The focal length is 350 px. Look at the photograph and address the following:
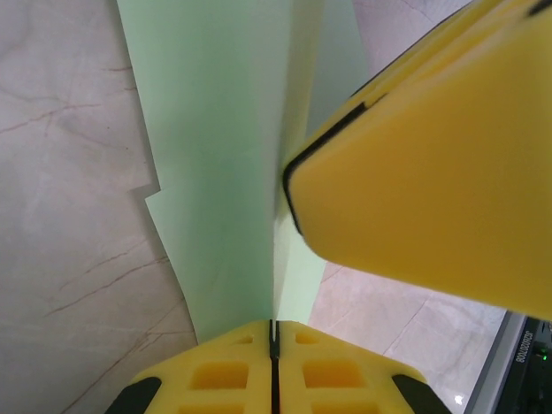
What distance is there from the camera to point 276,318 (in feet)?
0.335

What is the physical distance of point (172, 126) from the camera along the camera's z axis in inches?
3.17

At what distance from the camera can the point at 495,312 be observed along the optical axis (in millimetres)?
268

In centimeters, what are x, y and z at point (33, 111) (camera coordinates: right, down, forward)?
(-4.4, -1.7, 6.2)

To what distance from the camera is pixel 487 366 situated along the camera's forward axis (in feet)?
0.843

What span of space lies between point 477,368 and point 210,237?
235mm

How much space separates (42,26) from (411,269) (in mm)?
76

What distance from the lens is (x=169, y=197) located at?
0.262 ft

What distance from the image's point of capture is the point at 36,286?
2.42 inches

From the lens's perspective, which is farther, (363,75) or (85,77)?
(363,75)

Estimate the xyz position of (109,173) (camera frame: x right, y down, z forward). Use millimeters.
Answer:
(-34, -7, 71)

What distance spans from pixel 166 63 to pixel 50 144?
3.2cm

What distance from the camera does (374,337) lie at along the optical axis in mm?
142

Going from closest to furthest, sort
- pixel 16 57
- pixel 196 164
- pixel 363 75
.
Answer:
pixel 16 57 < pixel 196 164 < pixel 363 75

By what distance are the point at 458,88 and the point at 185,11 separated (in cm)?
7.1

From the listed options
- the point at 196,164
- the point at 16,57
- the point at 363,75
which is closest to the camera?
the point at 16,57

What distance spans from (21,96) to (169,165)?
0.030 meters

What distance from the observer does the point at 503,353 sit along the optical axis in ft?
0.934

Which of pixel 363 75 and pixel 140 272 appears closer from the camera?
pixel 140 272

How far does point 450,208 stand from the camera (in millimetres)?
40

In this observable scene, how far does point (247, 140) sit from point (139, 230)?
39 millimetres

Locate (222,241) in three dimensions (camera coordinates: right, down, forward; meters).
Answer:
(-0.014, 0.009, 0.089)
